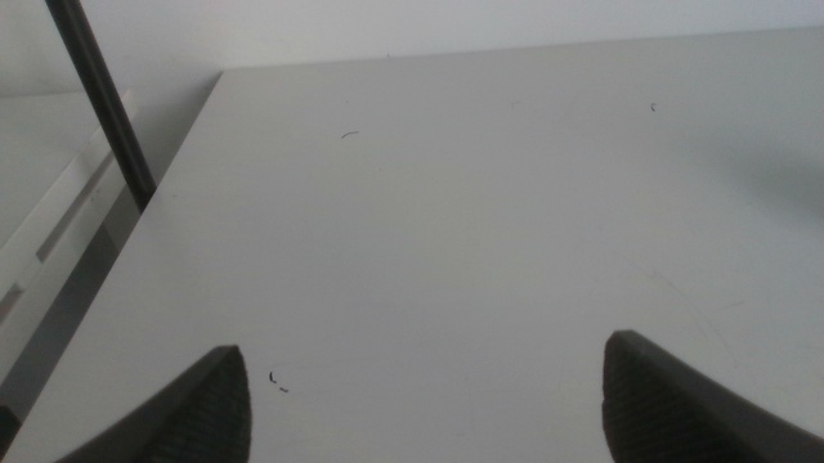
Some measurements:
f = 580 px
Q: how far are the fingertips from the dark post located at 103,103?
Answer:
38.8 cm
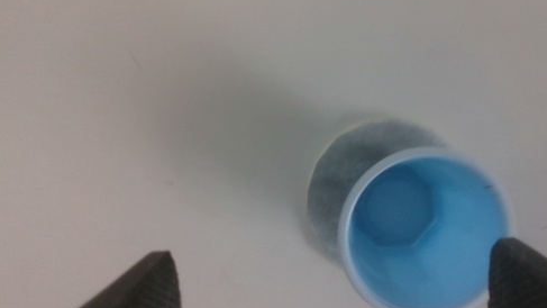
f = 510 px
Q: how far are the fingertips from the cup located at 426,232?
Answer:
15.6 cm
